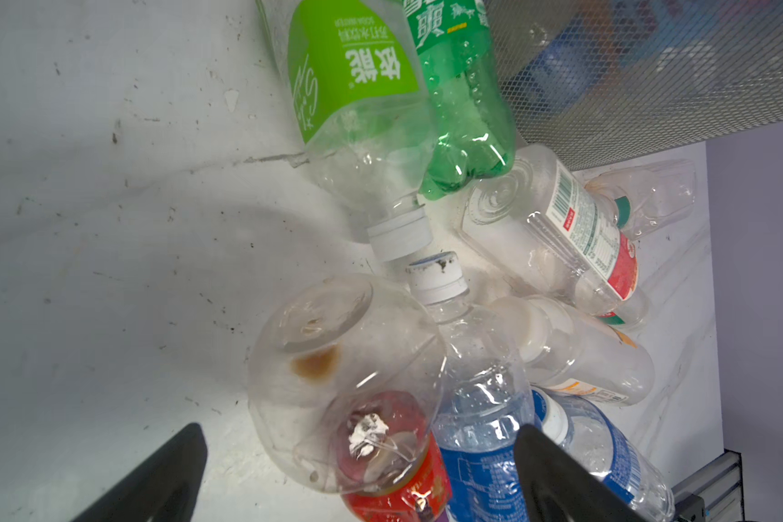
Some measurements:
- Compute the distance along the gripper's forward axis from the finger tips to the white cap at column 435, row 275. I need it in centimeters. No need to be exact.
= 8
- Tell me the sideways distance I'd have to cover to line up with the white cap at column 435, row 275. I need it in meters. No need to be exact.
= right: 0.04
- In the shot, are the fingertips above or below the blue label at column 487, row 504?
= above
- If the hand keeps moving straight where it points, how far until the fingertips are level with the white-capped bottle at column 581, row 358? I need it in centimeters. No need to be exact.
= 9
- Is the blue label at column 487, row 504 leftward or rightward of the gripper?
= right
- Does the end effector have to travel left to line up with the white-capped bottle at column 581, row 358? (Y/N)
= N
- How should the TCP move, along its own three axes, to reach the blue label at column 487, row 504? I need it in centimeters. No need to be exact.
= right: 6, down: 8 and forward: 3
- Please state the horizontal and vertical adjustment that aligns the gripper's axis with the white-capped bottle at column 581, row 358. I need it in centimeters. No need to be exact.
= right: 14 and down: 5
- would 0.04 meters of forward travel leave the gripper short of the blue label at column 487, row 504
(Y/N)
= N
